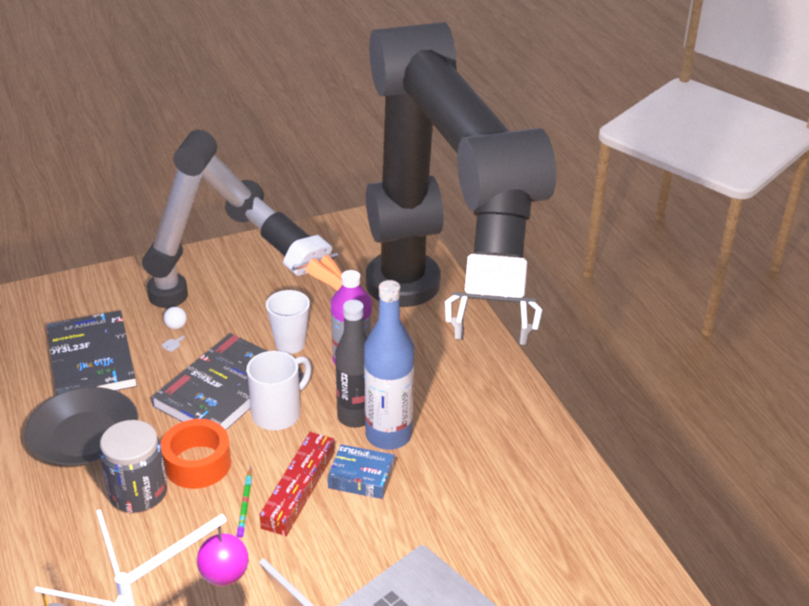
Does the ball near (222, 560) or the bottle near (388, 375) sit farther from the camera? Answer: the bottle
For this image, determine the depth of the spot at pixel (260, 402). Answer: roughly 1.89 meters
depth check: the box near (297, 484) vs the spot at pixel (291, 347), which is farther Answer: the spot at pixel (291, 347)
